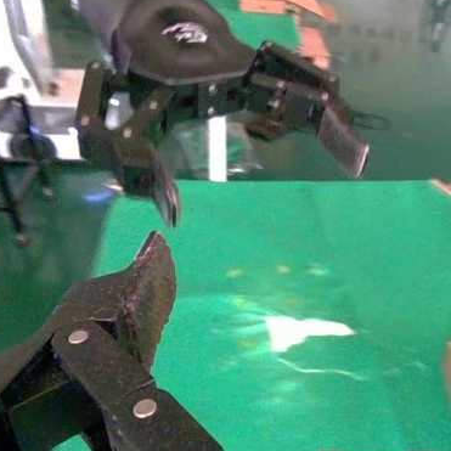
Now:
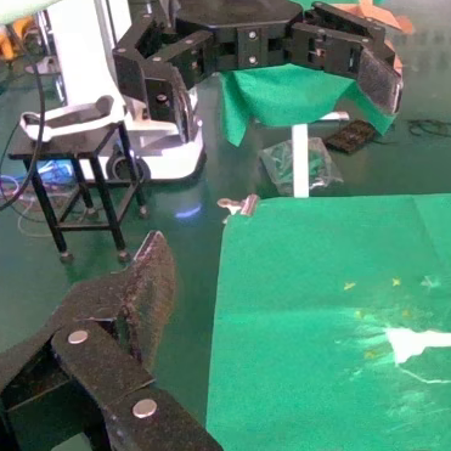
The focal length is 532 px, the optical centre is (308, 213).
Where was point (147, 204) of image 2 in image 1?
[52, 186]
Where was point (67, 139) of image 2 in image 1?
out of view
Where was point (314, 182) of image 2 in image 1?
[232, 168]
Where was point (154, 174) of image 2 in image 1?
[61, 154]
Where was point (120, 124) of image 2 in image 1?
[21, 98]
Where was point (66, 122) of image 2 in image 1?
out of view
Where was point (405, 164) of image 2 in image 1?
[326, 154]
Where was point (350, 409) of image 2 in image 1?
[219, 400]
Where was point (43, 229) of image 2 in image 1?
out of view
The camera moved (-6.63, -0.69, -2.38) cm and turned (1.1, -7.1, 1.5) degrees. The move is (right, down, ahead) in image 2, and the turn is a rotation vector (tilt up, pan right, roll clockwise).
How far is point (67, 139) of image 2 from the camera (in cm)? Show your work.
Same point in image 1: out of view, so can't triangulate
Depth by eye ≈ 162.0 cm
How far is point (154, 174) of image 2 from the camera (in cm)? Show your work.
Same point in image 1: (61, 154)
Lens distortion: small
With the camera's turn undone = (61, 154) rotated by (-1.1, 7.1, -1.5) degrees = (136, 172)
Parallax in x = 136 − 154 = -18 px
Pixels from centre = 136 − 308 = -172 px
Depth = (focal length × move right − pixels from centre × move ahead) ÷ parallax = (532 × (-6.63) − (-172) × (-2.38)) ÷ (-18) = (-3527.16 − 409.36) ÷ (-18) = -3936.52 ÷ (-18) = 218.7 cm
